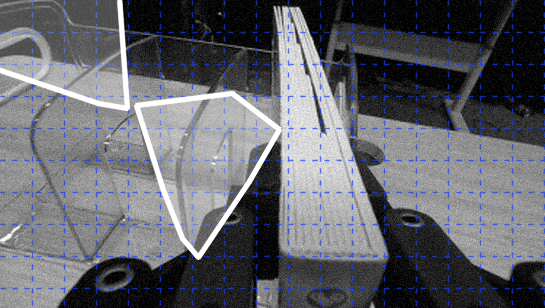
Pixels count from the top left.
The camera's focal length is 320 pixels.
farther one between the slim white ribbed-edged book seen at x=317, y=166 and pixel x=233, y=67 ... pixel x=233, y=67
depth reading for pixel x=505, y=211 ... 0.305 m
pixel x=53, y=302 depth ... 0.211 m
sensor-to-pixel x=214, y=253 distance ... 0.062 m
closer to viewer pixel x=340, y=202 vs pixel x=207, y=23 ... pixel x=340, y=202
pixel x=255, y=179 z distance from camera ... 0.086 m
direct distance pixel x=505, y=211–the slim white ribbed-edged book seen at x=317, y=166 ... 0.318 m
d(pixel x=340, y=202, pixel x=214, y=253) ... 0.029 m
